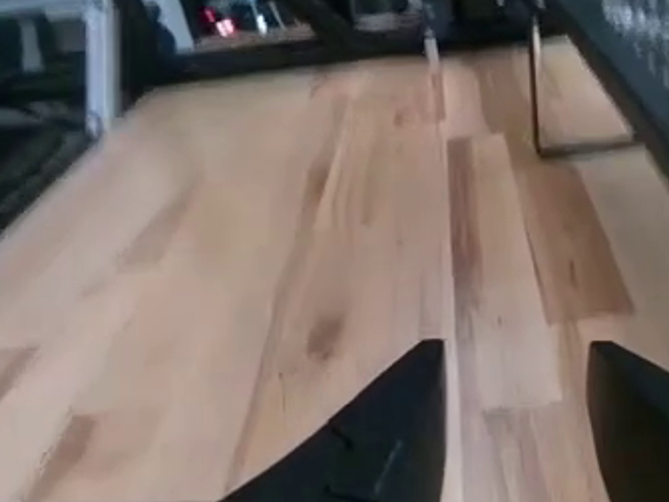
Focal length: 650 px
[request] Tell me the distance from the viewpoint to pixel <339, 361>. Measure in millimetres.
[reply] I'd say 313 mm.
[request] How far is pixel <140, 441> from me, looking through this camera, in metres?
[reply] Looks like 0.301 m.
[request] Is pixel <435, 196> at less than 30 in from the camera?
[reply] Yep.
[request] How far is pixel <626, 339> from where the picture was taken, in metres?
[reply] Roughly 0.275 m.
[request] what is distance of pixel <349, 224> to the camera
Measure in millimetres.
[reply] It's about 420 mm away.
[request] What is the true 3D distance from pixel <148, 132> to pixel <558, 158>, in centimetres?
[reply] It comes to 38.8 cm.
